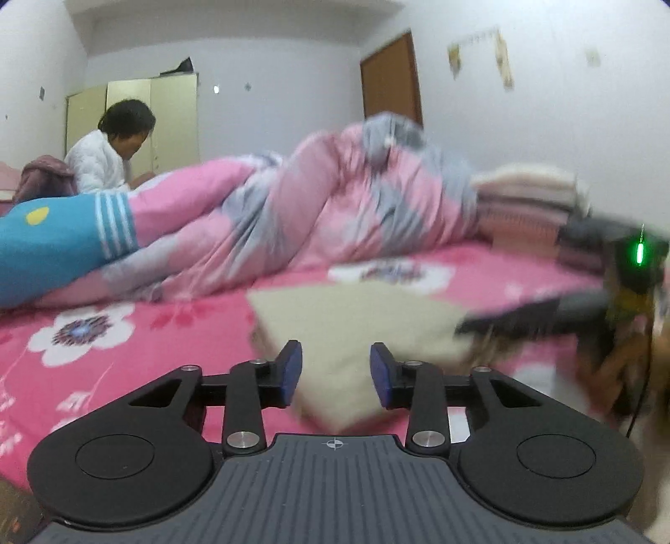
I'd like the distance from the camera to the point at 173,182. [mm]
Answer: Depth: 608 millimetres.
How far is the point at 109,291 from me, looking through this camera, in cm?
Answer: 49.7 centimetres.
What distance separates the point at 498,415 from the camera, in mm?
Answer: Maybe 65 millimetres.
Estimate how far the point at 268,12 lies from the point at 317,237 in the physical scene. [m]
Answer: ~2.759 metres
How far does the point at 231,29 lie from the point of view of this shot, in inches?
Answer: Roughly 78.9 inches.
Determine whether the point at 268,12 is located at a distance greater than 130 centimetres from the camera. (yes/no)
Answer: Yes
